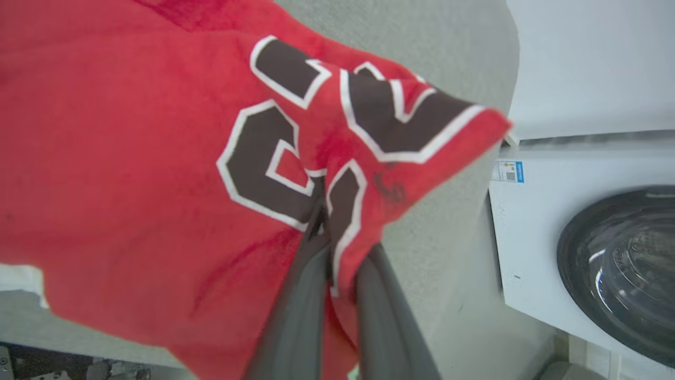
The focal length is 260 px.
The white front-loading washing machine at (x=606, y=253) or the spot at pixel (x=208, y=329), which one's closer?
[A] the spot at pixel (x=208, y=329)
[B] the white front-loading washing machine at (x=606, y=253)
[A] the spot at pixel (x=208, y=329)
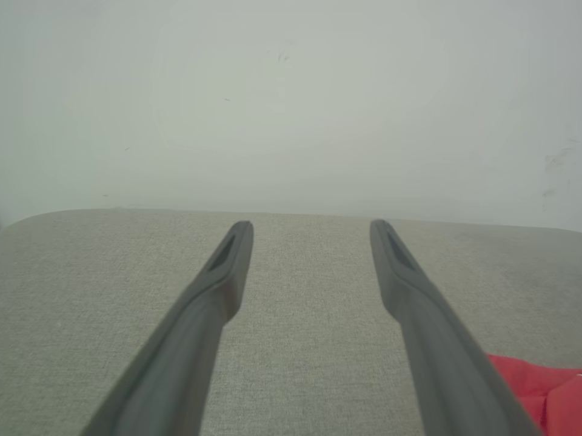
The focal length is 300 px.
The spot at pixel (x=482, y=320) or the garment at (x=578, y=393), which one's closer?
[A] the spot at pixel (x=482, y=320)
[B] the garment at (x=578, y=393)
[B] the garment at (x=578, y=393)
